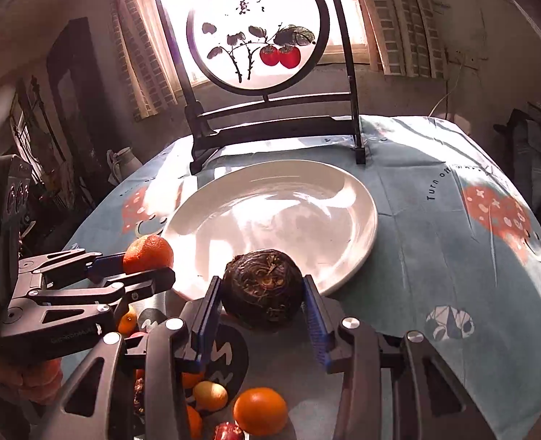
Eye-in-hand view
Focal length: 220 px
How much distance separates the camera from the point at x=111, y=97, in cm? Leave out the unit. 109.7
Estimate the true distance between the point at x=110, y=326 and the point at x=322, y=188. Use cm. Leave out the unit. 29.1
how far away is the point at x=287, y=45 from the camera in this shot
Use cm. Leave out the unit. 30.7
